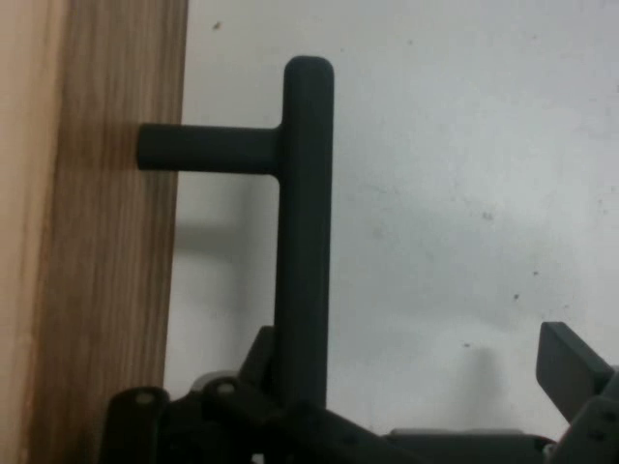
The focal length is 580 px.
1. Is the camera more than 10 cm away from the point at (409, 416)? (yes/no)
yes
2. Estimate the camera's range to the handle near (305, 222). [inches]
5.4 in
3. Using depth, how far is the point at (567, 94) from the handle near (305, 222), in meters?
0.164 m
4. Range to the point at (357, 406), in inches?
8.9 in
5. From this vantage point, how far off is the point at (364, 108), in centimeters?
24.6 cm
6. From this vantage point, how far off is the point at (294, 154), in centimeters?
13.9 cm
